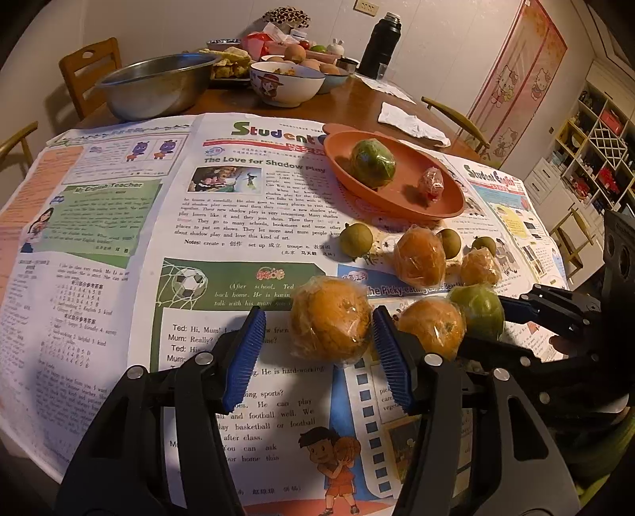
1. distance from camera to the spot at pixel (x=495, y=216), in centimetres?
28.6 cm
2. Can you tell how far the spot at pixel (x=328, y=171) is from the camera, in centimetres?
22.7 cm
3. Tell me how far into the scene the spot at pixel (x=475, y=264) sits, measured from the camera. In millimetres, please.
163 mm
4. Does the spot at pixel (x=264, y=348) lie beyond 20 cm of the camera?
Nope
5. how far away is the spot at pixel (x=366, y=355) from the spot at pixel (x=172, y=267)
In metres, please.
0.125 m
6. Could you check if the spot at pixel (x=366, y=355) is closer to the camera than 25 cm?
Yep
